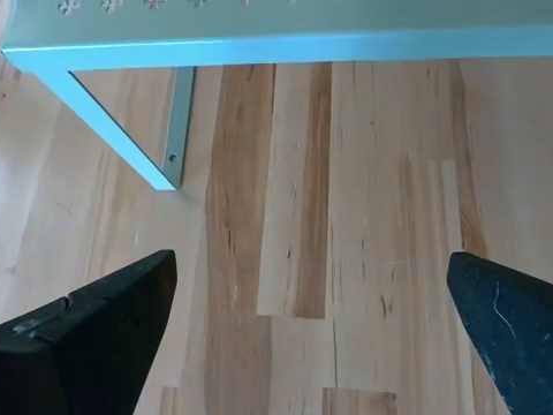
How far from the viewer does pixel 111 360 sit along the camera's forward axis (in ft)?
0.244

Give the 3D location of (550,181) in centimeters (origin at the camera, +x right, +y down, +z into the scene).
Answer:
(19.0, -1.8, 25.4)

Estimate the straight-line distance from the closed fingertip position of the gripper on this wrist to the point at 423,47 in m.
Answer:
0.083

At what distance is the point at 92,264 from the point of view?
26.4 centimetres

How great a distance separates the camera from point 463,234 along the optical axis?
247mm

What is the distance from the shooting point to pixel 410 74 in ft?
0.967

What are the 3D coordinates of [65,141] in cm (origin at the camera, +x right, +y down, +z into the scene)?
(-17.0, -5.3, 30.2)

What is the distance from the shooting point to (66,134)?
304 mm

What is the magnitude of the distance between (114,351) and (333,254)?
18.9 cm

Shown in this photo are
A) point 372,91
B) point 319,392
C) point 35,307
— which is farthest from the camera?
point 372,91

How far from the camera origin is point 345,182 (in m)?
0.267

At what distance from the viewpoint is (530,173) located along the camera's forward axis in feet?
0.845

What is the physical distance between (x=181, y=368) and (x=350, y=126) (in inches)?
8.11

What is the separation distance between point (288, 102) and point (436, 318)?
18.9 centimetres

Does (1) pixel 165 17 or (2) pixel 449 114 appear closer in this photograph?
(1) pixel 165 17

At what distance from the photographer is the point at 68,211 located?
28.0cm

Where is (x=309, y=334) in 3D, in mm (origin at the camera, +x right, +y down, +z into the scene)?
(21, 81, 235)

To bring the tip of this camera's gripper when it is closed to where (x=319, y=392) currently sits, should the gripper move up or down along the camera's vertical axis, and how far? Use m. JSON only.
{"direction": "down", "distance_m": 0.092}

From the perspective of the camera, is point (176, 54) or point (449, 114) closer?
point (176, 54)

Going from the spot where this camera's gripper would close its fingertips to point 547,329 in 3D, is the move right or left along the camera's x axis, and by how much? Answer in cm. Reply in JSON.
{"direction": "right", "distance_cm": 4.2}

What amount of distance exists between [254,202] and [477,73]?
0.202 metres

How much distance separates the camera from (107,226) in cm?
27.2

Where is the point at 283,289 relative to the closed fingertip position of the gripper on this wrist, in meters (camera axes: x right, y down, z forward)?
(-0.006, 0.034, 0.136)

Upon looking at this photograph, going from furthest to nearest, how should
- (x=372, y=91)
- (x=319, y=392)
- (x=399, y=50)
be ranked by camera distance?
(x=372, y=91) → (x=319, y=392) → (x=399, y=50)

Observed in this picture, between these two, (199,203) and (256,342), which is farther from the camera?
(199,203)

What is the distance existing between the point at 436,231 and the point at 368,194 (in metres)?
0.052

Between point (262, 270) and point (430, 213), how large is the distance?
121 mm
